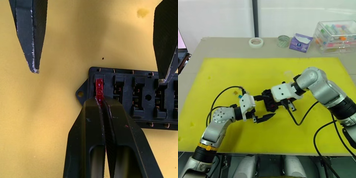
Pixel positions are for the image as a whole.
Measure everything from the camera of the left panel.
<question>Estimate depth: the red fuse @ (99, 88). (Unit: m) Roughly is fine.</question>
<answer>The camera is 0.10 m from the red fuse @ (99, 88).</answer>
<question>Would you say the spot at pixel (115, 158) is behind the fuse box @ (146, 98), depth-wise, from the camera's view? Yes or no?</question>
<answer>no</answer>
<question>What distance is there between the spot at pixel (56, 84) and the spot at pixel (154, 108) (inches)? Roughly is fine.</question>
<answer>Around 3 in.</answer>
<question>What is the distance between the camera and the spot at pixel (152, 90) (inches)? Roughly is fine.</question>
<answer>The depth is 4 in.</answer>
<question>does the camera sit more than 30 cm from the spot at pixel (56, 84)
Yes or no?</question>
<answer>no</answer>
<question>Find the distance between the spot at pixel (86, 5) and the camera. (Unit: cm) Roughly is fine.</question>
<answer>Maybe 14 cm.</answer>
